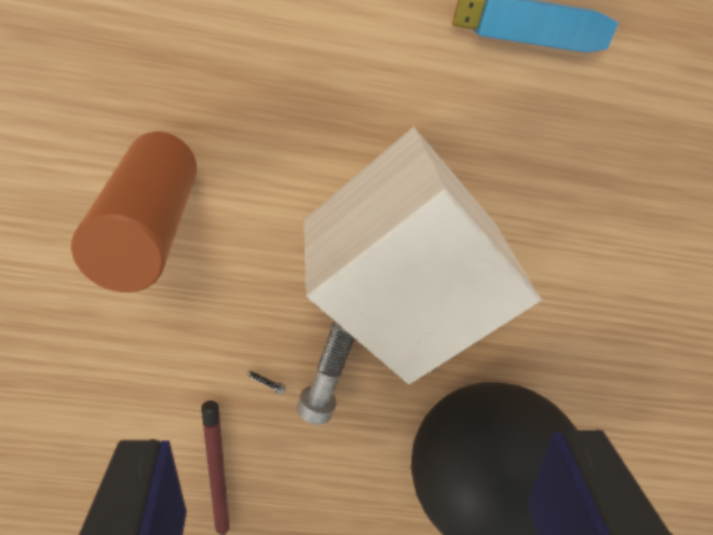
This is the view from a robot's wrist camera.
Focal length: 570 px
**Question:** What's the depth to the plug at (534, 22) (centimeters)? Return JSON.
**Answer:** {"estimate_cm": 16.4}

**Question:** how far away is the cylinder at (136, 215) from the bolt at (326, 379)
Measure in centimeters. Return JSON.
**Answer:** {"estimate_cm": 11.3}

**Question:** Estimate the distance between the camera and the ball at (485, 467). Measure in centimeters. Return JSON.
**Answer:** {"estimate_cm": 19.6}

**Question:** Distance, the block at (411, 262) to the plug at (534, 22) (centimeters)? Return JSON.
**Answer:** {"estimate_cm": 7.4}

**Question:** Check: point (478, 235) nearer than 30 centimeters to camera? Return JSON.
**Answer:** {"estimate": true}

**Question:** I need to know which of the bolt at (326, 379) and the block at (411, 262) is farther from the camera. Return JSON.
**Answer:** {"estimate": "bolt"}

